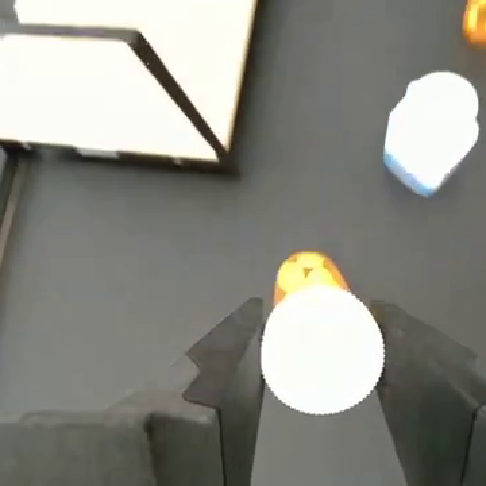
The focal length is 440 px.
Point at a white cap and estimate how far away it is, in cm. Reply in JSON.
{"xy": [323, 344], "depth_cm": 8.5}
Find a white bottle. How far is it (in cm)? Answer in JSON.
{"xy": [431, 137], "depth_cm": 24.7}
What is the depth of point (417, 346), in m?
0.080
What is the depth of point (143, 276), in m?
0.346
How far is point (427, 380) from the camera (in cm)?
7.7
